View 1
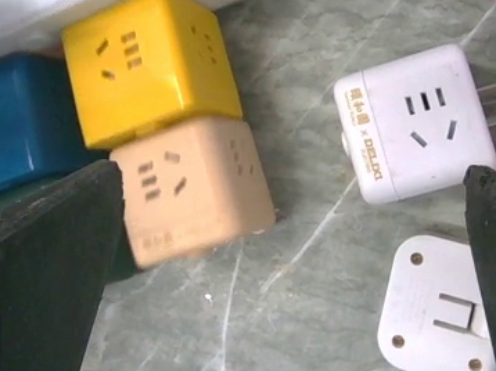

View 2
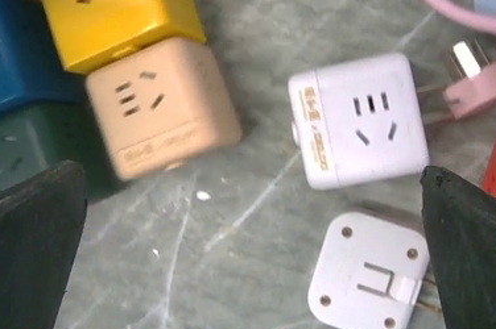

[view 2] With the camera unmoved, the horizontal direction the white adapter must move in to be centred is left.
